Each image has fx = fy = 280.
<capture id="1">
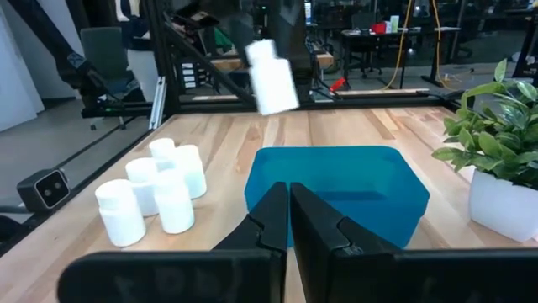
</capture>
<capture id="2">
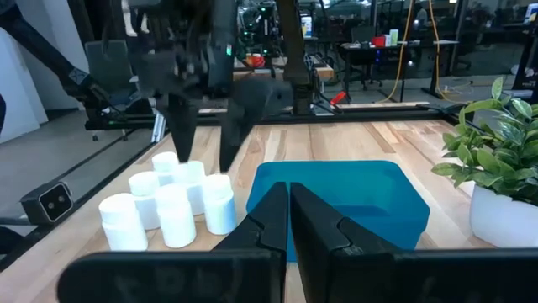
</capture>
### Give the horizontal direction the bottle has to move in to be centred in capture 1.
Right.

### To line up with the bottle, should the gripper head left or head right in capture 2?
Left.

